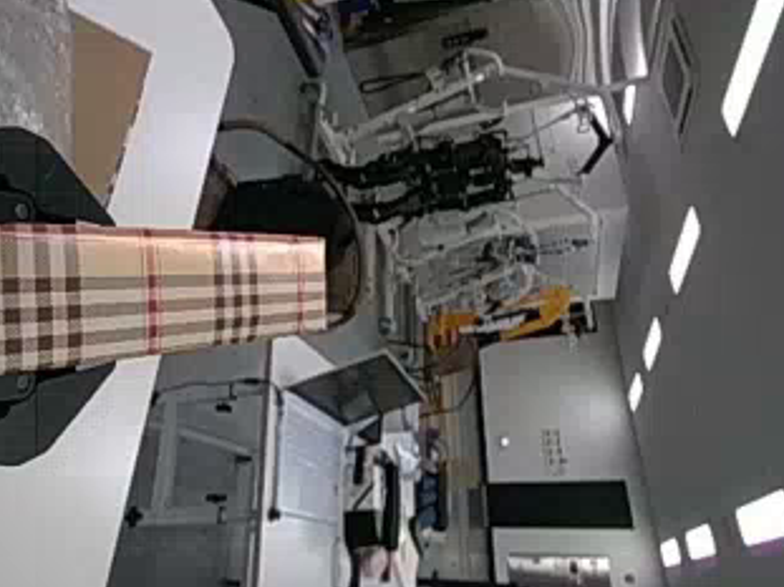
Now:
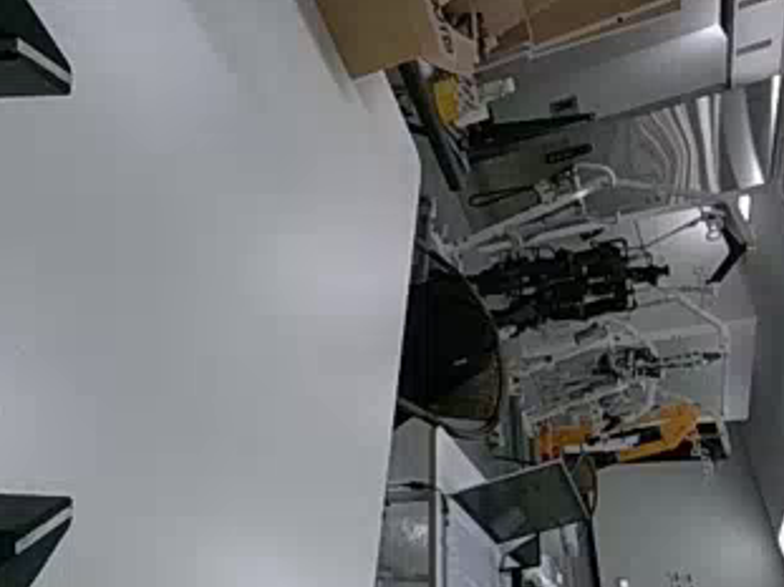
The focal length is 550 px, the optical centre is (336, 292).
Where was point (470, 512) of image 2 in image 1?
[310, 401]
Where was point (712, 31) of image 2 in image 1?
out of view
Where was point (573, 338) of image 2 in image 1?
[464, 228]
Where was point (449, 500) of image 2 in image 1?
[285, 392]
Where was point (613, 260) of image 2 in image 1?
[493, 151]
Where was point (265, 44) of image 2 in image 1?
out of view
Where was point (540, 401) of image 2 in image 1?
[436, 288]
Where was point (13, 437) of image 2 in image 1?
out of view
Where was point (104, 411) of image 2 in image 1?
out of view
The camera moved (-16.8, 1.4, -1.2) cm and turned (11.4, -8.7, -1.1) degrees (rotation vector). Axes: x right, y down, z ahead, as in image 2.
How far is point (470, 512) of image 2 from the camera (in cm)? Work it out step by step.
Match in image 1: (310, 401)
Lens distortion: small
With the camera's turn undone = (310, 401) rotated by (-11.4, 8.7, 1.1) degrees = (392, 522)
Parallax in x = 392 - 470 = -78 px
Pixels from centre = 392 - 336 = 56 px
Depth = (focal length × move right - pixels from centre × move ahead) / parallax = (550 × (-16.8) - 56 × (-1.2)) / (-78) = (-9240 - (-67.2)) / (-78) = -9172.8 / (-78) = 117.6 cm
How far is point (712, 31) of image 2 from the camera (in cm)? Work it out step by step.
Match in image 1: out of view, so can't triangulate
Depth by eye ≈ 434.2 cm
